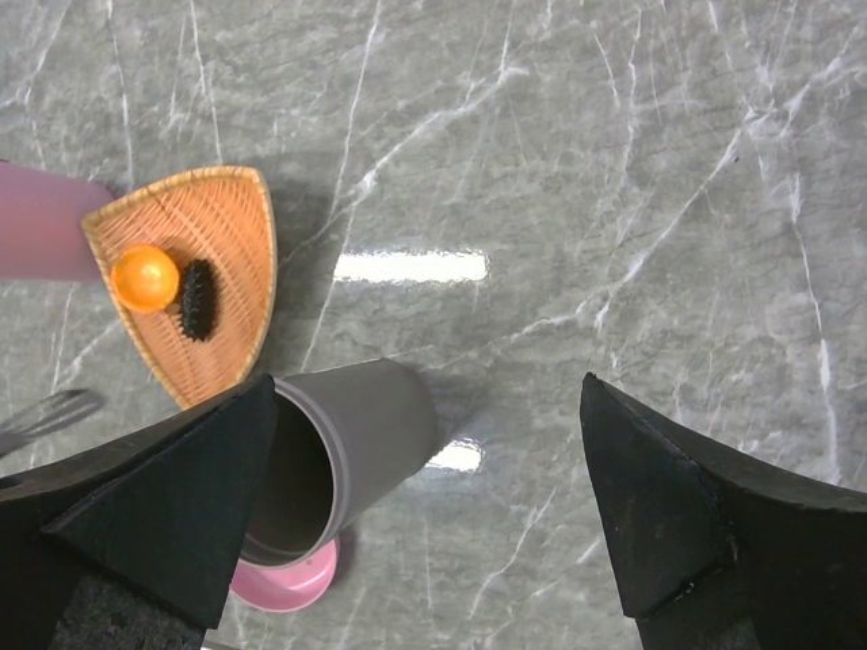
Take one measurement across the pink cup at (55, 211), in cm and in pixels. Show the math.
Physical size ≈ 9.6 cm
Edges: (54, 279), (56, 174)
Size in pixels = √((56 − 54)² + (279 − 174)²) = 105 px
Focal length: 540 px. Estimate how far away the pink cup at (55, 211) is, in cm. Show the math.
Depth = focal length × physical size ÷ size in pixels = 540 × 9.6 ÷ 105 = 49.4 cm
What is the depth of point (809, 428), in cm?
34.7
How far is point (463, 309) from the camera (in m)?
0.420
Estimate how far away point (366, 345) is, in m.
0.448
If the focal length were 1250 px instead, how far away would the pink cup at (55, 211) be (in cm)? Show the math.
Depth = focal length × physical size ÷ size in pixels = 1250 × 9.6 ÷ 105 = 114.3 cm
